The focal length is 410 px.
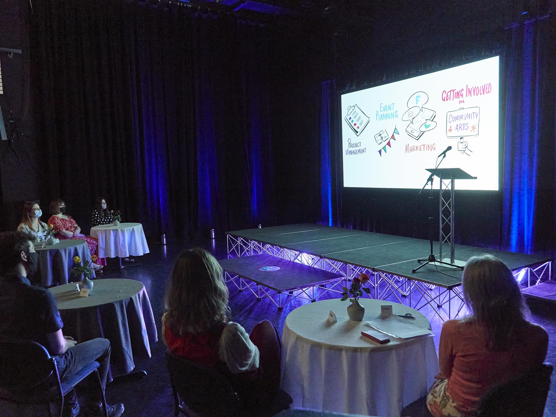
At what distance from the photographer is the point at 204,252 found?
1.90 metres

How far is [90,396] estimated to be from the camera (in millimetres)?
2589

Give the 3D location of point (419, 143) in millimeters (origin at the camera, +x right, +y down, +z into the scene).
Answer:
(2137, -976, 6166)

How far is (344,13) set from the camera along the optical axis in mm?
6991

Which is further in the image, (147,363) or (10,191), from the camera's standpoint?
(10,191)

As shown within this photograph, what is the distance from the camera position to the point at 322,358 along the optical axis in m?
2.07

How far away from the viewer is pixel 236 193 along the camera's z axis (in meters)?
9.51

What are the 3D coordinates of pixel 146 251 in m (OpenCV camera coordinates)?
(-2.14, 0.71, 6.67)

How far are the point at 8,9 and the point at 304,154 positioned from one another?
5.94 m

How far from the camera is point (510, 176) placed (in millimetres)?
5176

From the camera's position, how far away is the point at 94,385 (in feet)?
8.35

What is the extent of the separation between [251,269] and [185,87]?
5.23m

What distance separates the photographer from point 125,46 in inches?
314

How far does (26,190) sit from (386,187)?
6171mm

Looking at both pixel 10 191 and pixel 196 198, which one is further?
pixel 196 198

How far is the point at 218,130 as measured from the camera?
921 centimetres

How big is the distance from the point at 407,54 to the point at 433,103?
3.37 feet

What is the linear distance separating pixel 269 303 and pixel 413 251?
1984 mm

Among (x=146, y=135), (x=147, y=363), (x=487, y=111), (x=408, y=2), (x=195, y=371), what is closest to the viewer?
(x=195, y=371)

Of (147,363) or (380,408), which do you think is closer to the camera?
(380,408)

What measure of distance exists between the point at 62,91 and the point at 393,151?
5.92 m

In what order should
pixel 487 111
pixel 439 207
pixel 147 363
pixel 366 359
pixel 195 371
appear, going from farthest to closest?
pixel 487 111 > pixel 439 207 > pixel 147 363 > pixel 366 359 > pixel 195 371

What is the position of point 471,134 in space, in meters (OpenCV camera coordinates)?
(2.59, -0.99, 5.45)
